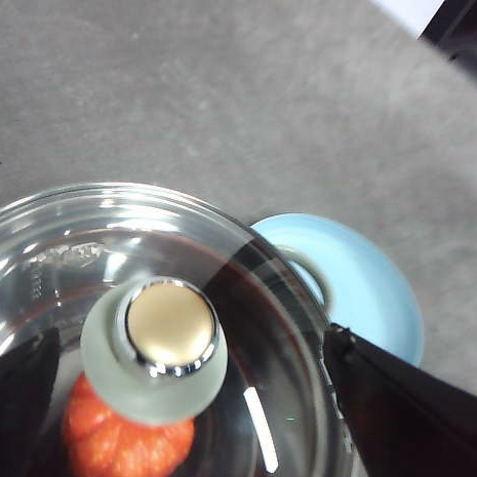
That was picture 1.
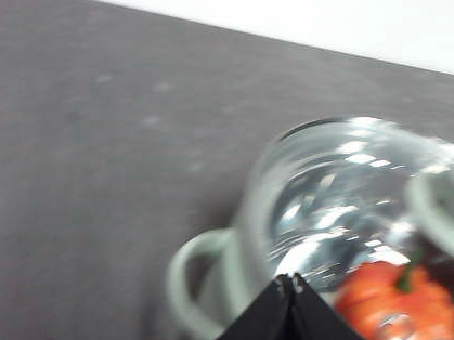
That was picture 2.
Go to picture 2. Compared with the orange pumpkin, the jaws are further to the left in the image.
